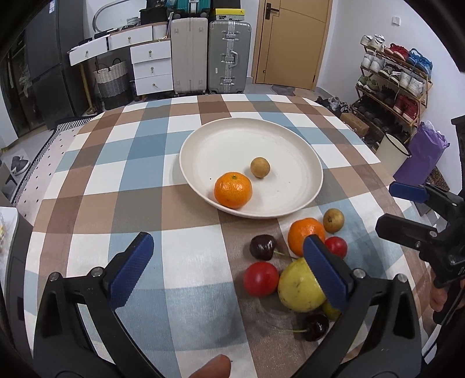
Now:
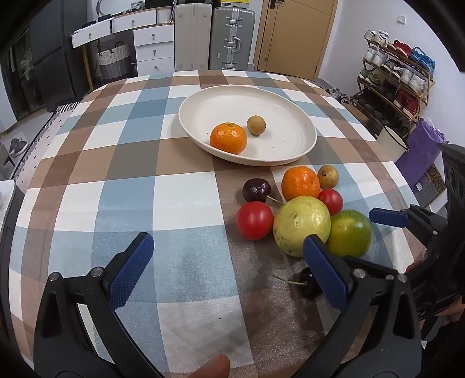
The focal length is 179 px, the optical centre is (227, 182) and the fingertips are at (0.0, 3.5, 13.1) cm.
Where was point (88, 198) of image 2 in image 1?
[96, 251]
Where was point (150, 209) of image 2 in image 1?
[160, 266]
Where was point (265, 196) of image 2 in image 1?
[271, 251]
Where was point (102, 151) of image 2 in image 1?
[103, 198]
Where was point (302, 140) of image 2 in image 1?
[307, 179]
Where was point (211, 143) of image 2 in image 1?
[216, 198]
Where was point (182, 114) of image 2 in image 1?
[183, 159]
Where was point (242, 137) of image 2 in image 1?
[247, 189]
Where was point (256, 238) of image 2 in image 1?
[262, 296]
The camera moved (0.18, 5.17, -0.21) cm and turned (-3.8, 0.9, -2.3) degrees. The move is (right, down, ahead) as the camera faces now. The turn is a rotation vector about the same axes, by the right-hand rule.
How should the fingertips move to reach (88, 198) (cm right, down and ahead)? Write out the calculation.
Same point in image 1: (96, 251)
Lens distortion: too large to triangulate
Estimated depth ≈ 17.9 cm
Right of the camera ≈ -17.9 cm
Down from the camera ≈ 2.0 cm
Offset = (right, down, depth) − fingertips = (-17.9, 2.0, 17.9) − (0.0, 3.5, 13.1) = (-17.9, -1.5, 4.8) cm
Would closing now pinch that exact spot? no
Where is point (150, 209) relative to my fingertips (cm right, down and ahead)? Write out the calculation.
Same point in image 1: (160, 266)
Lens distortion: too large to triangulate
Estimated depth ≈ 18.4 cm
Right of the camera ≈ -8.5 cm
Down from the camera ≈ 2.9 cm
Offset = (right, down, depth) − fingertips = (-8.5, 2.9, 18.4) − (0.0, 3.5, 13.1) = (-8.5, -0.6, 5.3) cm
Would closing now pinch that exact spot? no
